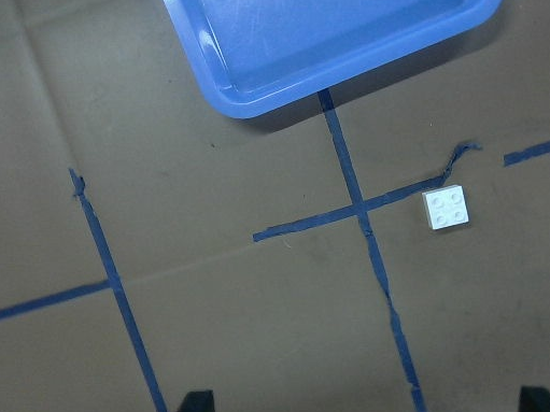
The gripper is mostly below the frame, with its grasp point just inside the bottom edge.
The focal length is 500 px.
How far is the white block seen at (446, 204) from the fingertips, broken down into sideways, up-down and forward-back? Right 90 millimeters, up 41 millimeters, forward 281 millimeters
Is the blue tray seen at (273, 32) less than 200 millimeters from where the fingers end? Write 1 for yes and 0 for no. 0
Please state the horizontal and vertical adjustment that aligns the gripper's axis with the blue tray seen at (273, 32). Left 60 millimeters, up 191 millimeters
